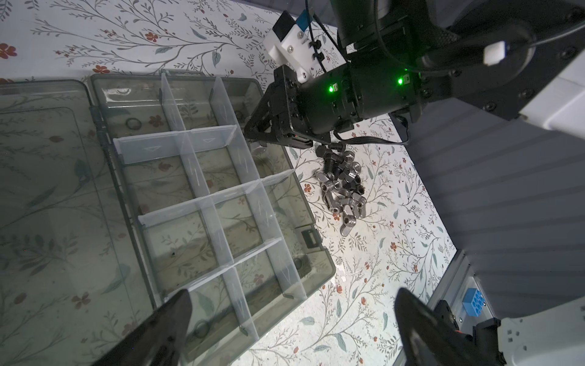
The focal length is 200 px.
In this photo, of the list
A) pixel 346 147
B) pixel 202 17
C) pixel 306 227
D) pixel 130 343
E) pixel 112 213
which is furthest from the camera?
pixel 346 147

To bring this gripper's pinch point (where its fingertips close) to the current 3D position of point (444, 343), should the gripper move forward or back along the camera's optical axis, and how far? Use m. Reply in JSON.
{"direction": "back", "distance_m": 0.029}

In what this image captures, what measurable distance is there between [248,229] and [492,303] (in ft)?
2.442

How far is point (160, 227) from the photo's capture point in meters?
0.237

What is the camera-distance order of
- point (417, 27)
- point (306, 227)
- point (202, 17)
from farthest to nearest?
point (202, 17), point (306, 227), point (417, 27)

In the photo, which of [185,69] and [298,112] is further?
[185,69]

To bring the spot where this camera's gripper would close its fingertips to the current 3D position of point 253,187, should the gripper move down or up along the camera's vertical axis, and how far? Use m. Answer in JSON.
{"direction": "up", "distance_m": 0.046}

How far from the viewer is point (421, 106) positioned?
0.182m

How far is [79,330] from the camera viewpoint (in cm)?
18.2

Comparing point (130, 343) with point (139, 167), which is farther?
point (139, 167)

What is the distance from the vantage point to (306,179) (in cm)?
37.7

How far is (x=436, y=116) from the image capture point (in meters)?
0.566

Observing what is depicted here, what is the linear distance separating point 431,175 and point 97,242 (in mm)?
737

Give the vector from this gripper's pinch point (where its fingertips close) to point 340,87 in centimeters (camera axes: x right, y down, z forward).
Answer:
(4.8, -13.8, 10.7)

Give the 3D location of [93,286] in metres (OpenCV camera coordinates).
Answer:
(-0.190, 0.091, 0.195)

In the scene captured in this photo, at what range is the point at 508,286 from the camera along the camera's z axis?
0.547 m

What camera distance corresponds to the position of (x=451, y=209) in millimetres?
599

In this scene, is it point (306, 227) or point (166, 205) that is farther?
point (306, 227)

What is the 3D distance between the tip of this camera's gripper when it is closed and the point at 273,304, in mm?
206

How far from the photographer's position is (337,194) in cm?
39.3

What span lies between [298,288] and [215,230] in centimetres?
11.8

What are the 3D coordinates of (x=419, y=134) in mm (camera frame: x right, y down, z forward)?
(376, -134, 609)

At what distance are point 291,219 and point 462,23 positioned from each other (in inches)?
10.87

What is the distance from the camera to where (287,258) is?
0.818 feet

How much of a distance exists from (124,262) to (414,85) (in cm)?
31.9

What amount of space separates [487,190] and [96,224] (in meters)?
0.769

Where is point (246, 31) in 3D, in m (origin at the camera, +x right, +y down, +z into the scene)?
(-0.092, -0.284, 0.412)
